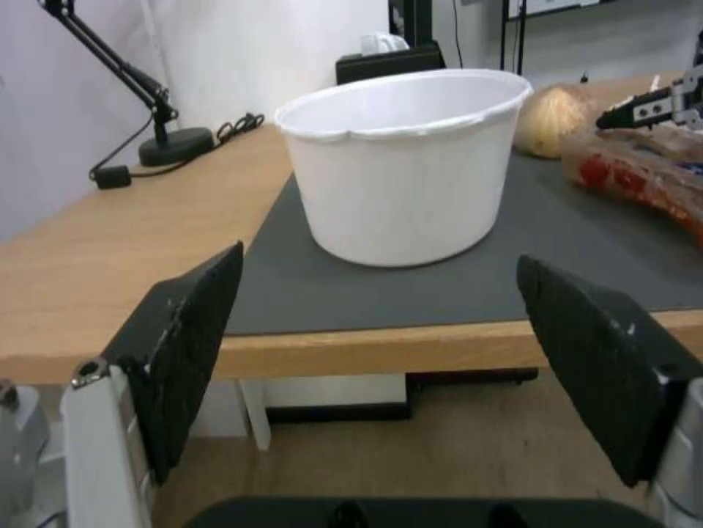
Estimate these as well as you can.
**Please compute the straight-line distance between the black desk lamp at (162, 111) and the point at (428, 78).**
20.7 in

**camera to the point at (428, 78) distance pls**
16.0 in

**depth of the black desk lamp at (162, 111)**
26.6 in

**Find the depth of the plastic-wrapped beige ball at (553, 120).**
16.3 in

